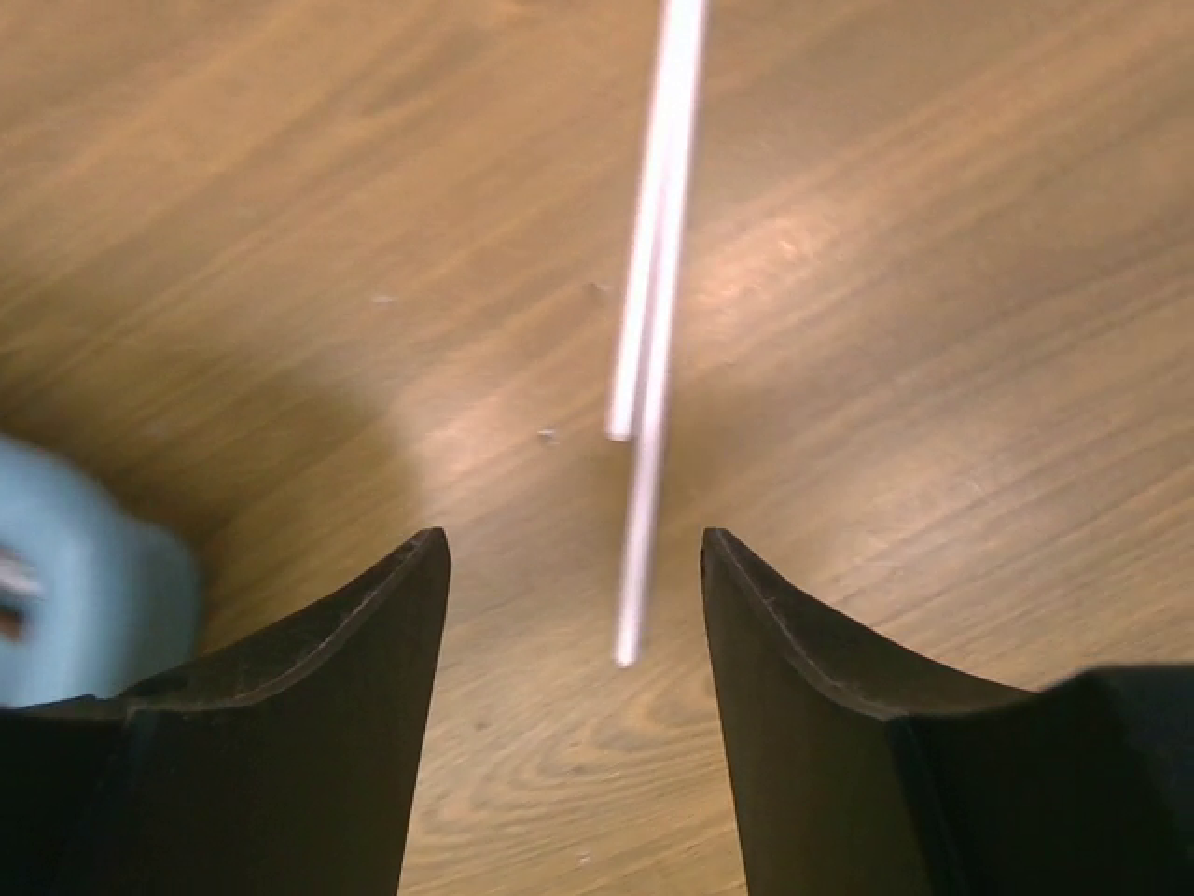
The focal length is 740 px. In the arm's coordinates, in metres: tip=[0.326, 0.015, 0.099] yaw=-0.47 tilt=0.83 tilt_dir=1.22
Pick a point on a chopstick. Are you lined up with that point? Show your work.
Chopstick: pixel (637, 419)
Going straight down, the gripper lands at: (618, 502)
Error right in the image ≈ 0.007 m
Error up in the image ≈ 0.026 m
Image right, in the arm's axes = (cos(yaw), sin(yaw)) = (cos(-0.47), sin(-0.47)) = (0.892, -0.453)
Image up, in the arm's axes = (-sin(yaw), cos(yaw)) = (0.453, 0.892)
Move = error right · image right + error up · image up = 0.007 · (0.892, -0.453) + 0.026 · (0.453, 0.892) = (0.018, 0.020) m
Goal = tip + move = (0.326, 0.015) + (0.018, 0.020) = (0.344, 0.035) m
Distance to move = √(0.018² + 0.020²) = 0.027 m
Lined up (within 0.02 m)? 0.027 ≥ 0.02, so no
